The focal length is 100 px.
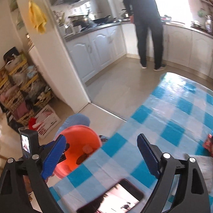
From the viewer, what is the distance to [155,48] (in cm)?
111.4

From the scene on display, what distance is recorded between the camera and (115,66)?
1697mm

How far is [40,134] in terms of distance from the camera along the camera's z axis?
3.104 ft

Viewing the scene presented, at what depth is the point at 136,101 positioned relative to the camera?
108.2cm

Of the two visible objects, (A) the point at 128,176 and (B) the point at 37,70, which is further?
(B) the point at 37,70

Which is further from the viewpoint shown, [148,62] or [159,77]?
[148,62]

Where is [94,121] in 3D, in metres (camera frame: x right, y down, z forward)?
(-0.119, 0.155, 1.020)

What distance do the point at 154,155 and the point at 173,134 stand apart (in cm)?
18.8

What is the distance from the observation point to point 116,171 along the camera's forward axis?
0.182 meters

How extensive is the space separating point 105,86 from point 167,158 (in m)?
1.342

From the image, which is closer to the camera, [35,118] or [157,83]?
[35,118]

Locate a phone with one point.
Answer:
[113, 198]

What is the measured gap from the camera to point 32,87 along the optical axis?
39.50 inches

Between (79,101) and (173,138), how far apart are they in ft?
3.404

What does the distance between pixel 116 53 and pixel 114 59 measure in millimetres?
122

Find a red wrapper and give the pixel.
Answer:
(211, 145)

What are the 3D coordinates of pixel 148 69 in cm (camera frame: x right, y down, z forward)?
(66.7, -58.9, 144.5)

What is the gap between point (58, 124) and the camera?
110.1 centimetres

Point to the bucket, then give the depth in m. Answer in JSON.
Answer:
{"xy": [75, 137], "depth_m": 0.411}

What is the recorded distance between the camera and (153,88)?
114.6 cm

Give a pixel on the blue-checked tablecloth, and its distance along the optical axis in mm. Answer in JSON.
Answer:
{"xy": [176, 115], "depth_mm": 239}
